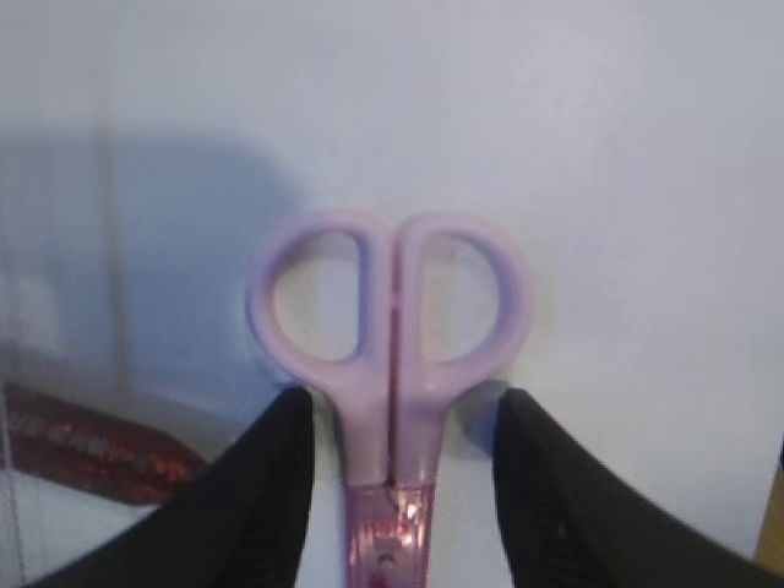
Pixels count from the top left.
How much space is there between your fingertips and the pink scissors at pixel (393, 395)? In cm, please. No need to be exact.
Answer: 2 cm.
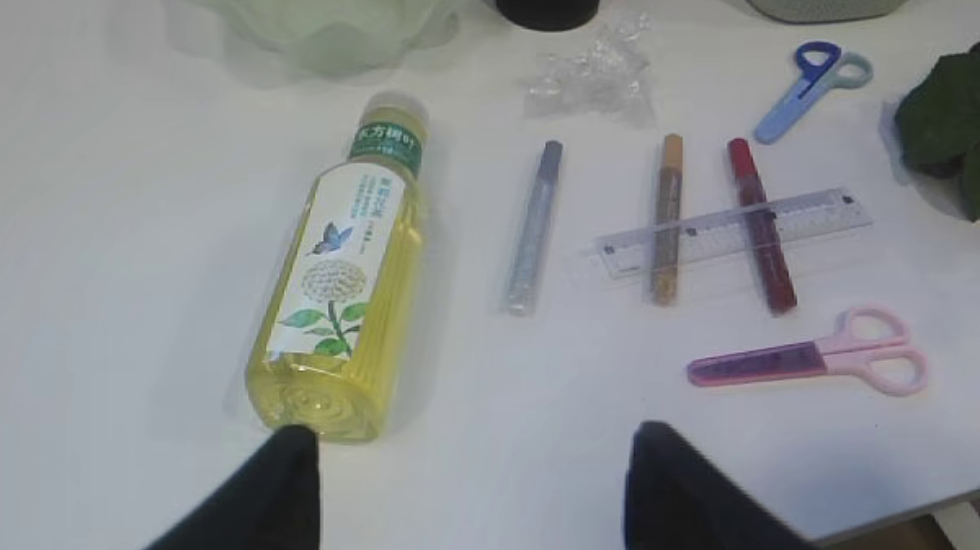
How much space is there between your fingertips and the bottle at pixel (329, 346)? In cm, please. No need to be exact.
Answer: 23 cm.
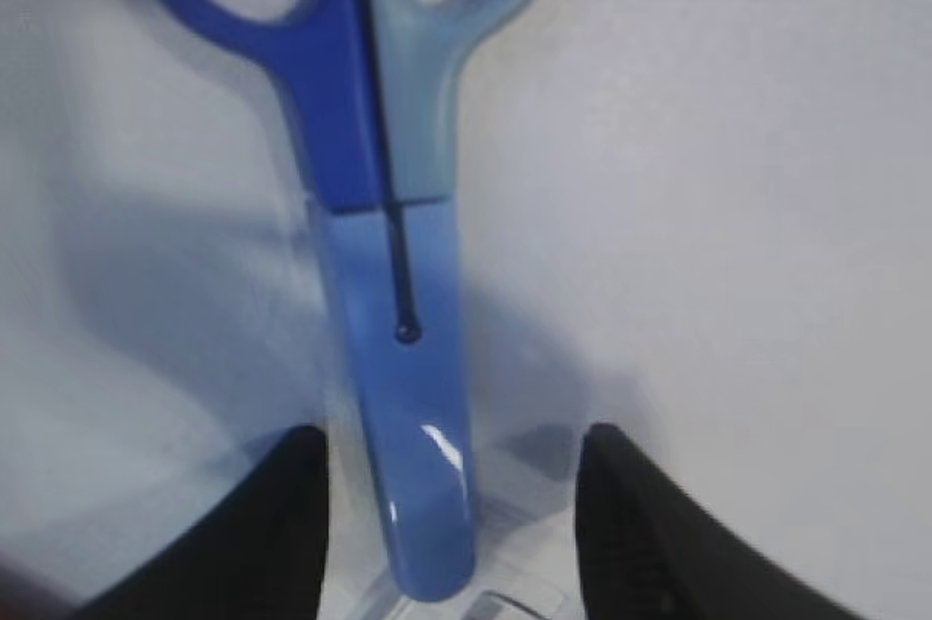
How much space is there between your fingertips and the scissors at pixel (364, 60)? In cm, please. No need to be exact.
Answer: 7 cm.
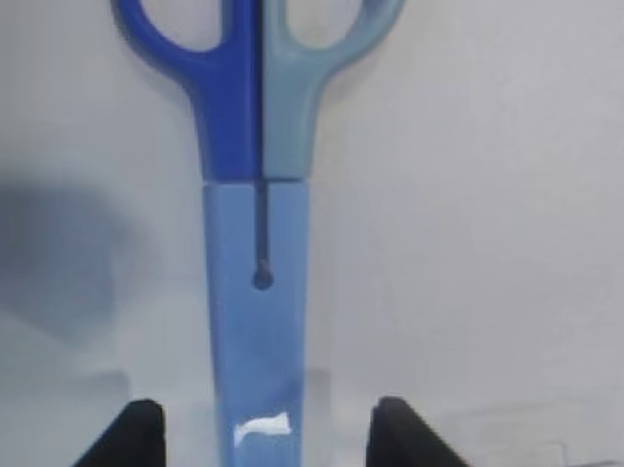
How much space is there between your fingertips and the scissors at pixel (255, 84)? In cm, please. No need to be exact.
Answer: 7 cm.
